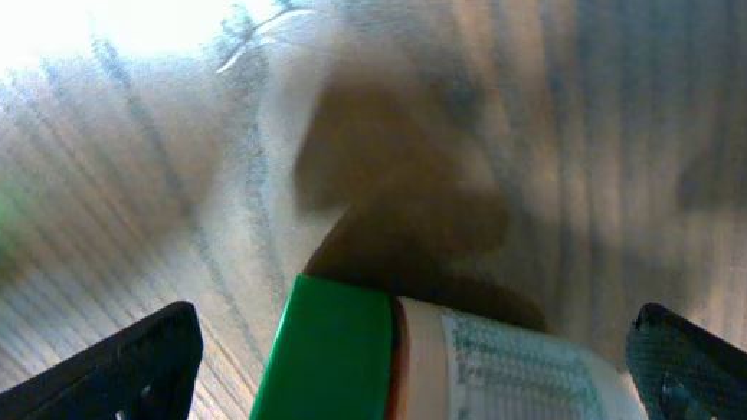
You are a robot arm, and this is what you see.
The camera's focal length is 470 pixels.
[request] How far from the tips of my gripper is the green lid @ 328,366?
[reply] 1.7 centimeters
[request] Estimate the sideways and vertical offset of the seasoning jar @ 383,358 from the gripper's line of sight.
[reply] left: 0.5 centimeters, down: 0.6 centimeters
